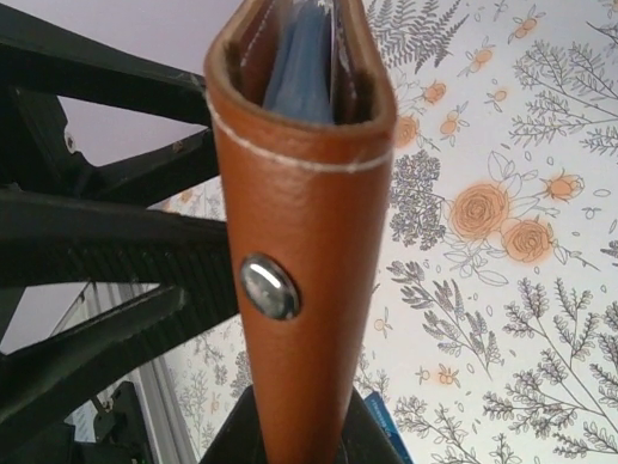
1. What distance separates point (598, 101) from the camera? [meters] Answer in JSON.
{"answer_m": 0.319}
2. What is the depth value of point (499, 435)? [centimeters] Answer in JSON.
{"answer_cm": 29.0}
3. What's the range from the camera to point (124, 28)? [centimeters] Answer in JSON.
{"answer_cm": 53.8}
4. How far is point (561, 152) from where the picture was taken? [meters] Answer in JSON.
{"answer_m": 0.323}
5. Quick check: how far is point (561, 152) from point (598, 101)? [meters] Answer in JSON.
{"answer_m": 0.038}
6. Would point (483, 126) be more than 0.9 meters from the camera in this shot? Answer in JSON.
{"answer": false}
